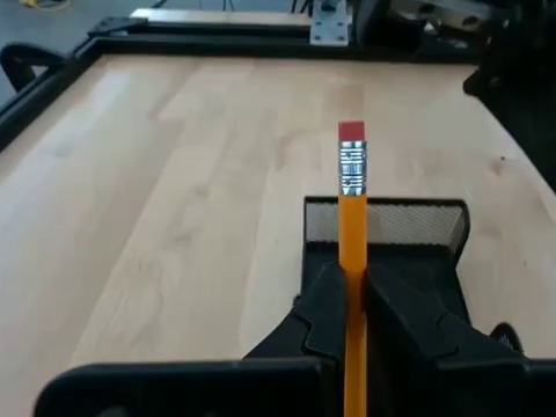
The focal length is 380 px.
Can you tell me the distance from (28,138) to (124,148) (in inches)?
3.99

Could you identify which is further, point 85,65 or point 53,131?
point 85,65

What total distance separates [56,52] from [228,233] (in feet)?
1.16

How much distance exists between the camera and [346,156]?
9.6 centimetres

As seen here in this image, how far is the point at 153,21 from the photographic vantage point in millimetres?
577

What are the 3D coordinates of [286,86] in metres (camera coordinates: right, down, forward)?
(0.012, -0.148, 0.457)

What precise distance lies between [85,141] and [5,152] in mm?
70

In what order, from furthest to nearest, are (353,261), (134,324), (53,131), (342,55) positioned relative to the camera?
(342,55) > (53,131) > (134,324) > (353,261)

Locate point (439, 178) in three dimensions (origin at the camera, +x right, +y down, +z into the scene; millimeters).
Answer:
(146, -27, 326)

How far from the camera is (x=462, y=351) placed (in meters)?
0.06

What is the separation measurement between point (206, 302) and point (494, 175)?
0.27 metres

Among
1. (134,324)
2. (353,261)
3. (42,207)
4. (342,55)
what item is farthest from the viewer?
(342,55)

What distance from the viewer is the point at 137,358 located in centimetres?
22.8

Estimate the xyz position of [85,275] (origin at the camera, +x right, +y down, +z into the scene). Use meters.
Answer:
(-0.133, 0.046, 0.274)

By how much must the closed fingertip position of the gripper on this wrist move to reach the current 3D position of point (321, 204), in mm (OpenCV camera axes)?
(7, -23, 139)

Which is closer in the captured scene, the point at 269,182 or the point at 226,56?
the point at 269,182

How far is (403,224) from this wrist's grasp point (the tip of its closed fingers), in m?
0.15

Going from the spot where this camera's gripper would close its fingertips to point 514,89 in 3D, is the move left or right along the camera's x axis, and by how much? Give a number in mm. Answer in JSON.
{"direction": "right", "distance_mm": 83}

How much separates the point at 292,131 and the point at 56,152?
22.7cm

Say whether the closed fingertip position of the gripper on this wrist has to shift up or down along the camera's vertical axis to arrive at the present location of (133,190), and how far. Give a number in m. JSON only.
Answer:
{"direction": "up", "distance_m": 0.035}

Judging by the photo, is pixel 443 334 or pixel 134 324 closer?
pixel 443 334

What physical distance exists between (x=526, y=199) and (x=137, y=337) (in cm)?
31.9

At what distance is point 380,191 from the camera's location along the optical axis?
0.32 meters

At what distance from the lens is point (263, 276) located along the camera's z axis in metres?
0.26

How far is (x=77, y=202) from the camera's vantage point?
1.073 feet

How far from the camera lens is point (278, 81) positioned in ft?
1.53

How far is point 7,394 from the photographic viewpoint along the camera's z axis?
21.9 centimetres
